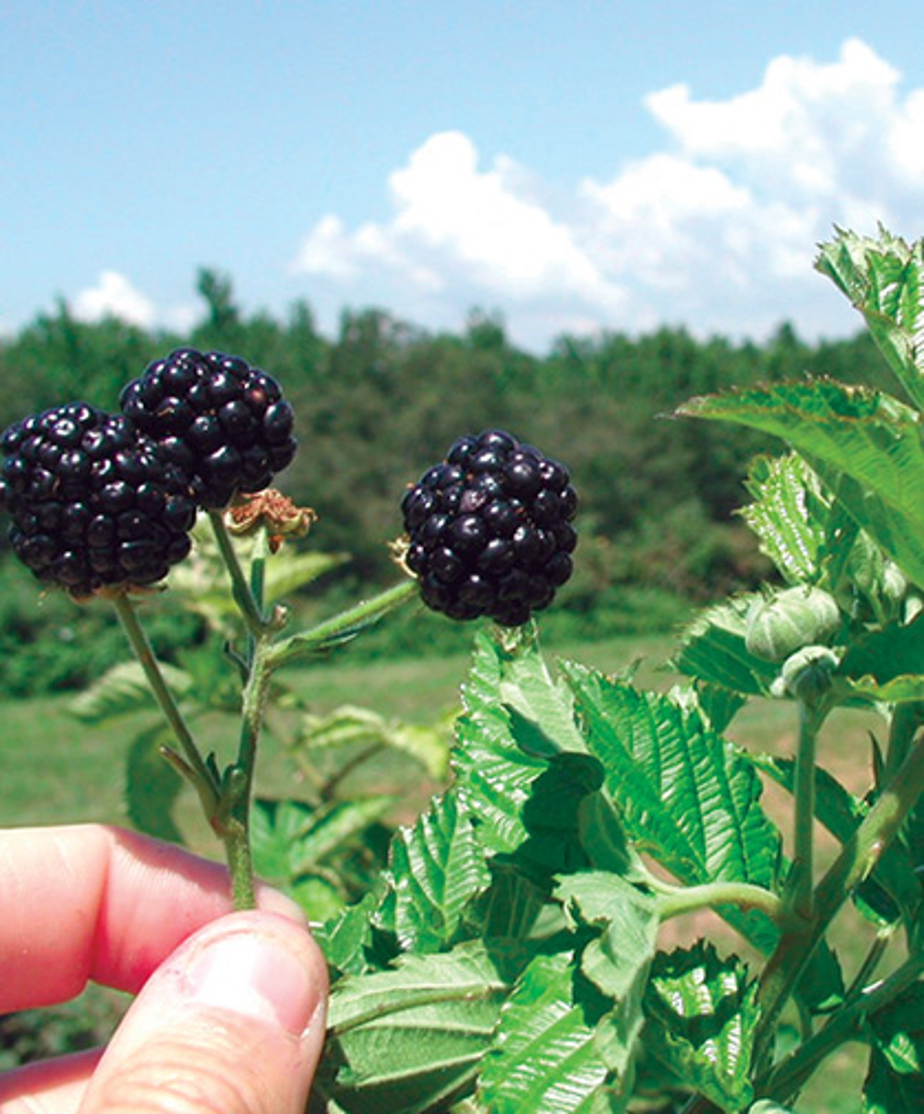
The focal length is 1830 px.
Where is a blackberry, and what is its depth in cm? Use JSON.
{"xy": [490, 530], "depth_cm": 21.1}
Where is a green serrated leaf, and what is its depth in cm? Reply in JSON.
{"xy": [517, 777], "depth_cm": 20.2}
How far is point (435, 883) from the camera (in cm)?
21.8
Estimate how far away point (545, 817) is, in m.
0.195
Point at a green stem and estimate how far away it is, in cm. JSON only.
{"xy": [248, 731], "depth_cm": 20.6}
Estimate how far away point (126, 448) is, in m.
0.211
